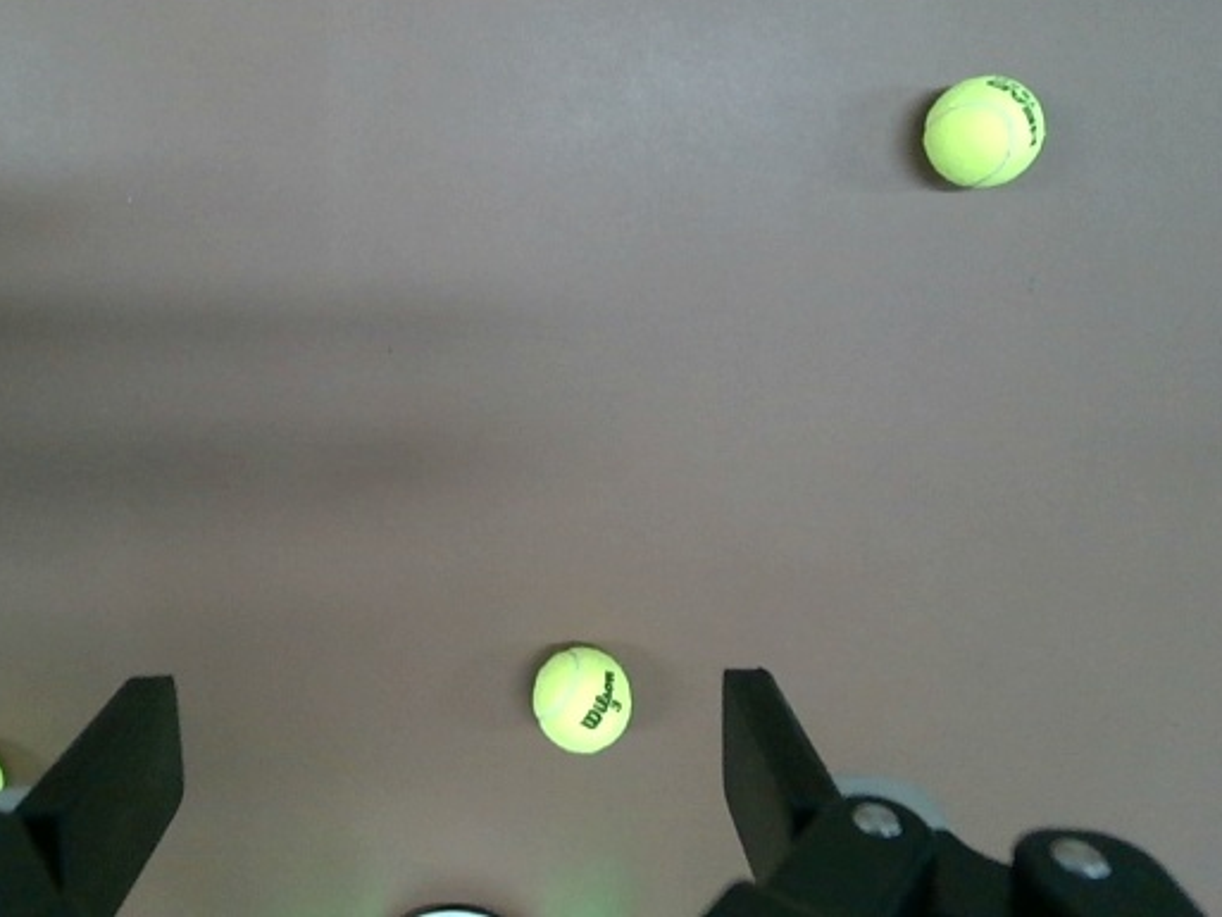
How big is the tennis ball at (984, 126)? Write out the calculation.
Physical size: about 6.5 cm
Edge pixels: (984, 77), (984, 186)
Size in pixels = 186 - 77 = 109 px
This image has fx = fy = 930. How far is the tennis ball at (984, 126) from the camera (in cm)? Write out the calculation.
Distance from the camera = focal length * physical size / size in pixels = 930 * 6.5 / 109 = 55.5 cm
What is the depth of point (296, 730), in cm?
69.0
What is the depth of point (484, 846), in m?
0.71
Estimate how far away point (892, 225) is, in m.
0.61
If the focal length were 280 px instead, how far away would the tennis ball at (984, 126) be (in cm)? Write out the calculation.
Distance from the camera = focal length * physical size / size in pixels = 280 * 6.5 / 109 = 16.7 cm
